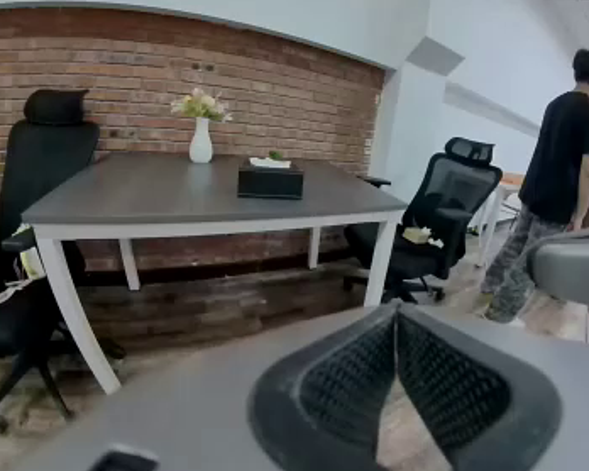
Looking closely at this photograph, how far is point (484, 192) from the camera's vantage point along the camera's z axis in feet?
3.646

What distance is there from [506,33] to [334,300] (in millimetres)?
2808

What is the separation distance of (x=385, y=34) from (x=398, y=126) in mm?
592

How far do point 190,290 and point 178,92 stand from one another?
3.484ft

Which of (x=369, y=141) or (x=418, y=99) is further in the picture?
(x=369, y=141)

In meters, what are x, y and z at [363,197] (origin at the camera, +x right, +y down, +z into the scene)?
(0.261, -0.146, 0.966)

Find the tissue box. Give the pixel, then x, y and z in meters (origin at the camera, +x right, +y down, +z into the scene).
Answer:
(269, 182), at (-0.082, -0.167, 0.832)

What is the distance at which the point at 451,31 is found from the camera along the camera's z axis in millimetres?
1031

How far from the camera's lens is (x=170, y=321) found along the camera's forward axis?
4.447 feet

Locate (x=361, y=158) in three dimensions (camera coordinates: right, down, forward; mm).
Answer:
(442, -530, 1670)

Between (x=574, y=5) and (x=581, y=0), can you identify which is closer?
(x=581, y=0)

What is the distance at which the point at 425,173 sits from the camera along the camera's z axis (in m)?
1.504

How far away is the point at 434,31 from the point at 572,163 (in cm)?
109.2

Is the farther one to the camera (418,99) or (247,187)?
(418,99)

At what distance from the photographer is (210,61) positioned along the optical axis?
1.169 metres

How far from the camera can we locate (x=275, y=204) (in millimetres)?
825

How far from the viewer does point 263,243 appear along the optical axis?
67.11 inches

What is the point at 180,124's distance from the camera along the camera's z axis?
127.9cm
